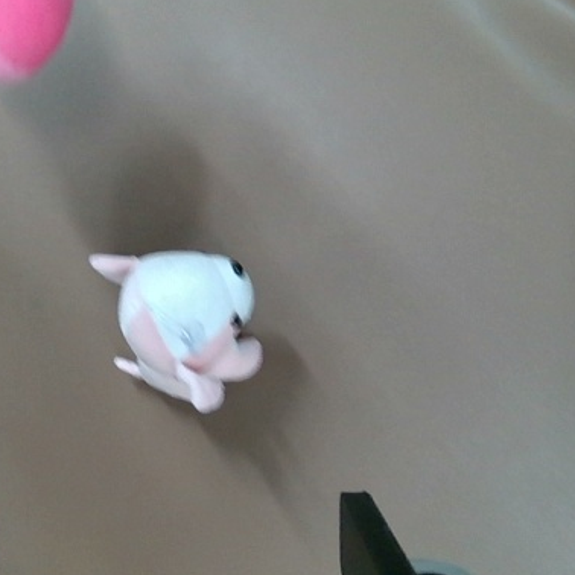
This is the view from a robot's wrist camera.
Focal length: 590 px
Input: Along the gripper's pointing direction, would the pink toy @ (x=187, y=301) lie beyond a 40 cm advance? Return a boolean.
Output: False
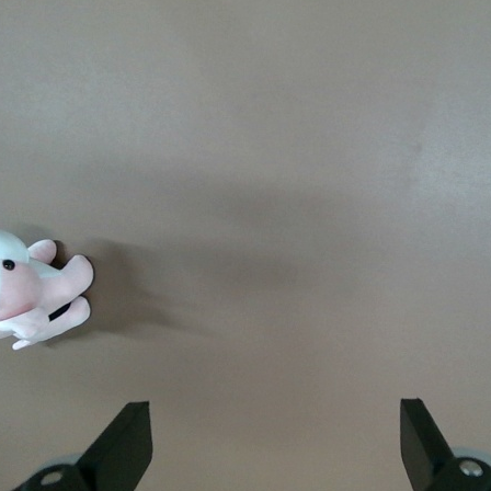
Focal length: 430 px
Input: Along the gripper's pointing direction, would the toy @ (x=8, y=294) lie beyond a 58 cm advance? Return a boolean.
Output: False
